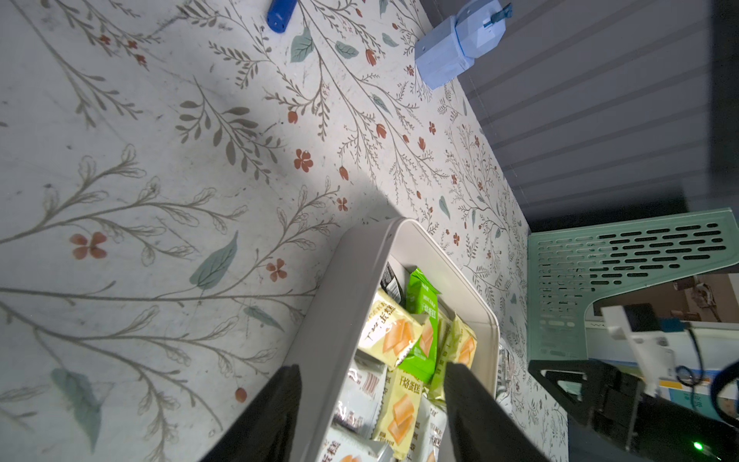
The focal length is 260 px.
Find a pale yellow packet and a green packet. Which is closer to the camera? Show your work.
Pale yellow packet: at (391, 332), depth ≈ 19.3 cm
Green packet: at (422, 300), depth ≈ 24.1 cm
Compare the depths: 19.3 < 24.1
Answer: pale yellow packet
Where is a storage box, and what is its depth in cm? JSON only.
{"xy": [321, 349], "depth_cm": 15.0}
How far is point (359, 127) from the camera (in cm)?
24.4
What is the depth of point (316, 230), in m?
0.20
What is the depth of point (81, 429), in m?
0.10
